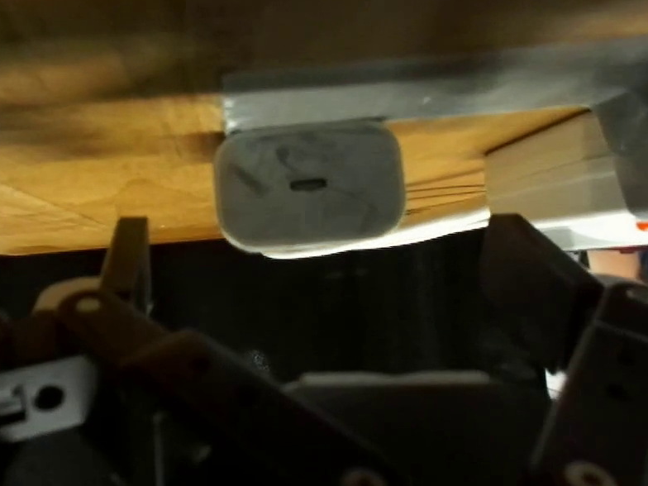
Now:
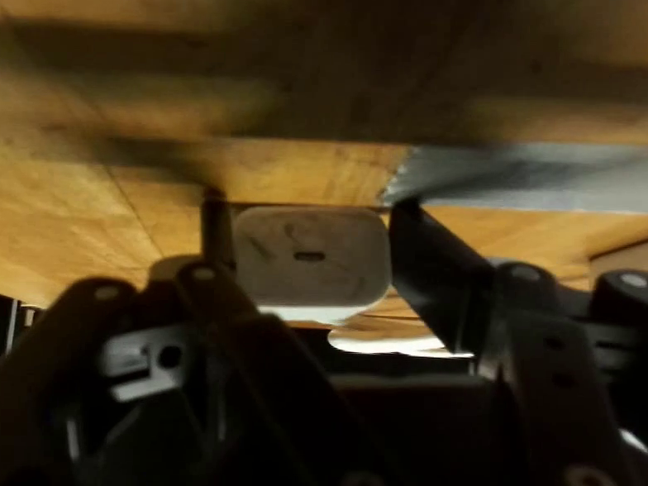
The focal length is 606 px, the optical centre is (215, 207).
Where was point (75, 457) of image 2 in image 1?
on the gripper
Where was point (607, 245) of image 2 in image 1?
[493, 140]
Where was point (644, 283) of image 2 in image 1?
moved
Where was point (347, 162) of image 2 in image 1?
[163, 102]
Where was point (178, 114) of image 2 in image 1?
out of view
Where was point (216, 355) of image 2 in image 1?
on the gripper
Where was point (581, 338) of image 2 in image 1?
on the gripper
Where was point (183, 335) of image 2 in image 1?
on the gripper
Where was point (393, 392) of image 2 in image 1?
on the gripper
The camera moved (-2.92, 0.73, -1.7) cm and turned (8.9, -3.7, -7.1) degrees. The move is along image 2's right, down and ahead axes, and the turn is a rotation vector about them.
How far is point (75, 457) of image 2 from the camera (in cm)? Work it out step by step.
Match in image 1: it moves with the camera, so can't triangulate
Depth by eye ≈ 9.2 cm
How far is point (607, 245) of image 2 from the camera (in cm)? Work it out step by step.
Match in image 1: (493, 140)
Lens distortion: small
Without the rotation = (493, 140) rotated by (-8.9, 3.7, 7.1) degrees = (542, 272)
Shift in x = 542 − 607 = -65 px
Pixels from centre = 542 − 215 = 327 px
Depth = (focal length × move right − pixels from centre × move ahead) ÷ shift = (606 × (-2.92) − 327 × (-1.7)) ÷ (-65) = (-1769.52 − (-555.9)) ÷ (-65) = -1213.62 ÷ (-65) = 18.7 cm
